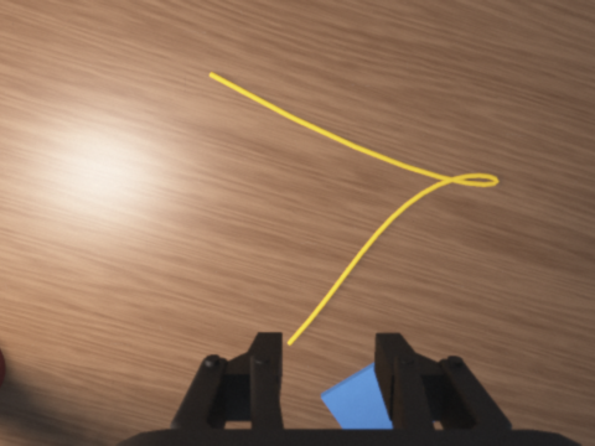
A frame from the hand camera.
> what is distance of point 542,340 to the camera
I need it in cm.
Approx. 41.7 centimeters
